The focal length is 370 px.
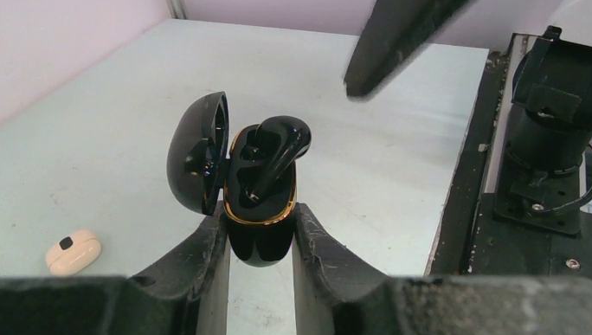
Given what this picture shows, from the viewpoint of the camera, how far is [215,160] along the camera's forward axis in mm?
115

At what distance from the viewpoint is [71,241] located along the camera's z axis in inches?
14.82

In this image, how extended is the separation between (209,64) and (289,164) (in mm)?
615

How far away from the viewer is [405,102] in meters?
0.539

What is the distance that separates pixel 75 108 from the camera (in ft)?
2.027

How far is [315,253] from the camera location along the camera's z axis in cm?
9.4

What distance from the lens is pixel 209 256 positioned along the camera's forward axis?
0.090 meters

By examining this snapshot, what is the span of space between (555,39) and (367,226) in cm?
22.9

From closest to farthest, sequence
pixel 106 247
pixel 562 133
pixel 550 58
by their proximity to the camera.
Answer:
pixel 550 58
pixel 562 133
pixel 106 247

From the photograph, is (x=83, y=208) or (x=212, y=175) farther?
(x=83, y=208)

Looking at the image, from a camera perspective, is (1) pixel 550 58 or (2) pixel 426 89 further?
(2) pixel 426 89

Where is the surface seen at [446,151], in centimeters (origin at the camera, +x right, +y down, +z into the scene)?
(18.0, -2.0, 46.0)

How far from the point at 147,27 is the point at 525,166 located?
31.74 inches

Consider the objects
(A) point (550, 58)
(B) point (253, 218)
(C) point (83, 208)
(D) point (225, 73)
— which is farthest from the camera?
(D) point (225, 73)

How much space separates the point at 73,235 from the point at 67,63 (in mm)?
463

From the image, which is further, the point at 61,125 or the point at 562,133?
the point at 61,125

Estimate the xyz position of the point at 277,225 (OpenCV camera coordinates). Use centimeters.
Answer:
(-0.6, 1.7, 11.1)

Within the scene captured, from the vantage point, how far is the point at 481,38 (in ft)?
2.173

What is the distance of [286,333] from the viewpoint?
0.315m

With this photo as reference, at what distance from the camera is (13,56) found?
0.603 metres

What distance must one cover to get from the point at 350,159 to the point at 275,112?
14.9cm

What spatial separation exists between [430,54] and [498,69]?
4.10 inches

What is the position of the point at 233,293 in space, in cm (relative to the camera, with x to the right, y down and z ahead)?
(-6.0, 11.8, 34.6)
